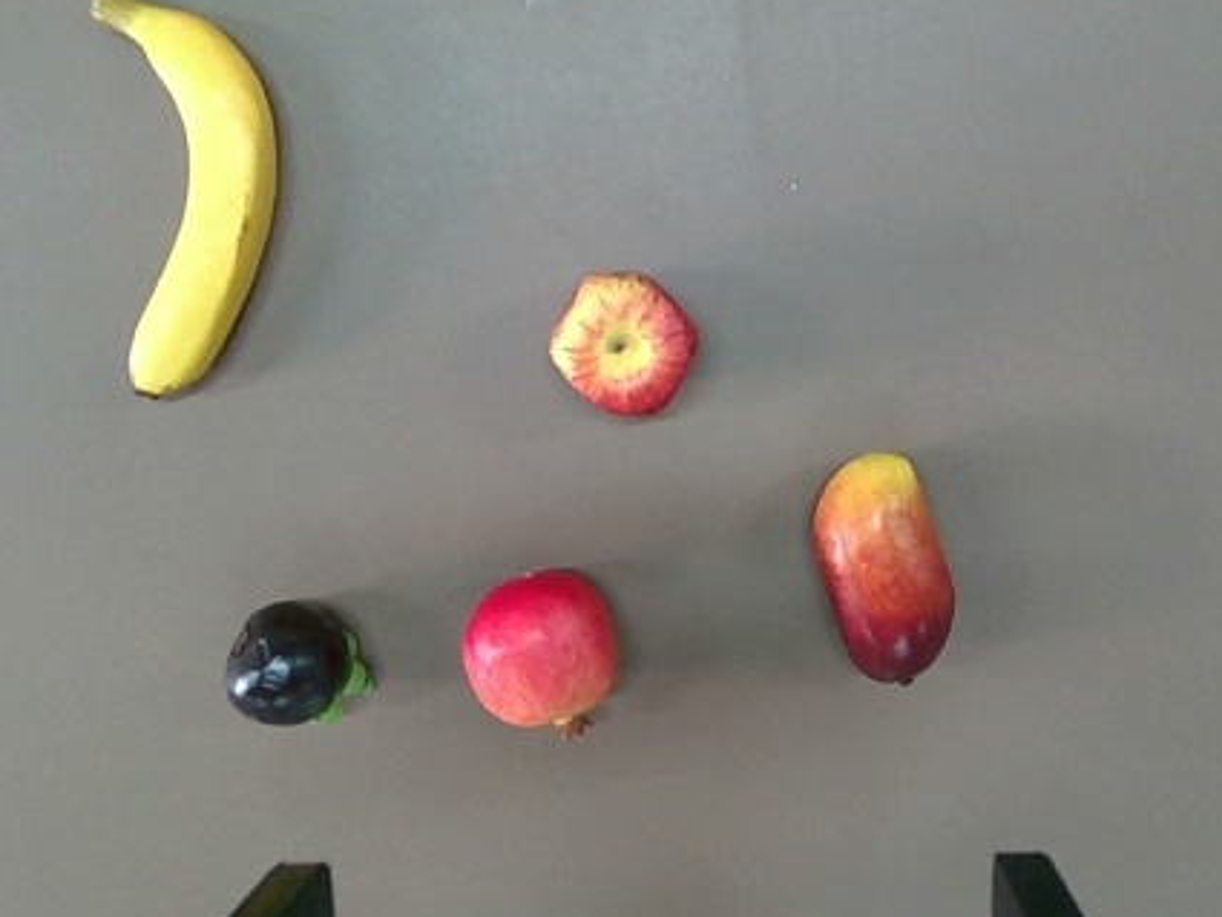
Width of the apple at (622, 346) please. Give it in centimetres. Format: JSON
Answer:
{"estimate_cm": 6.1}
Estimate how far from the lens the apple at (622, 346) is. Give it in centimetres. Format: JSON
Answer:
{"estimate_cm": 51.9}
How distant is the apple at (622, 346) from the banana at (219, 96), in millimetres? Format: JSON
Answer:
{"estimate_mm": 223}
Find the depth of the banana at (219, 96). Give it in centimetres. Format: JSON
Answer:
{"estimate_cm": 51.9}
